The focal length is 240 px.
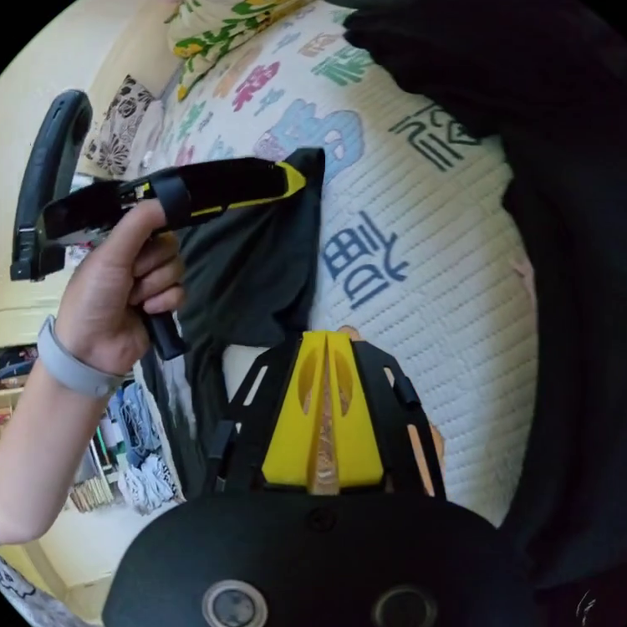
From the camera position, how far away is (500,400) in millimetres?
125

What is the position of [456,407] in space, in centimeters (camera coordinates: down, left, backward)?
(6.7, -10.4, -14.4)

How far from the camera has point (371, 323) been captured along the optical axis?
0.188 m

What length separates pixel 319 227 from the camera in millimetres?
223

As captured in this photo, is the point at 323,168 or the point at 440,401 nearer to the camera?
the point at 440,401

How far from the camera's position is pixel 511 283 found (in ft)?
0.414

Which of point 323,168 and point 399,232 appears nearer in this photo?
point 399,232

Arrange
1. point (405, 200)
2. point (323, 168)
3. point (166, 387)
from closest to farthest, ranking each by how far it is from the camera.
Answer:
point (405, 200)
point (323, 168)
point (166, 387)

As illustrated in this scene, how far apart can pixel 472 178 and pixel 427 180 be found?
3.6cm

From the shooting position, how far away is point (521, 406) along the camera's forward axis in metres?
0.116

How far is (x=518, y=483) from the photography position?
0.105m

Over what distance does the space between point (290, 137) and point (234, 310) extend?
0.232 meters

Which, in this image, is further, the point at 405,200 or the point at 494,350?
the point at 405,200

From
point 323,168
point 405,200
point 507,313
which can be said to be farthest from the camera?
point 323,168

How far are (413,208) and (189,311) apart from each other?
36.8 centimetres

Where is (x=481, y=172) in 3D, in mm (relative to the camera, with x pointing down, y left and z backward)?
(-112, -125, -135)

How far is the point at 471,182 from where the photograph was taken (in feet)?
0.462

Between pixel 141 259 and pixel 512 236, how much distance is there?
0.251m

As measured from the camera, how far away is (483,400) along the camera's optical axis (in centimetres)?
13.3

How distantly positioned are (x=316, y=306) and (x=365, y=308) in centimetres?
5.0

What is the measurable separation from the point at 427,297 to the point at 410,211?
0.071 meters

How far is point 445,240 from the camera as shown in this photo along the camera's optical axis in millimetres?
155

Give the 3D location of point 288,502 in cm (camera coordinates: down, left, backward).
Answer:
(4.3, 0.7, -4.4)
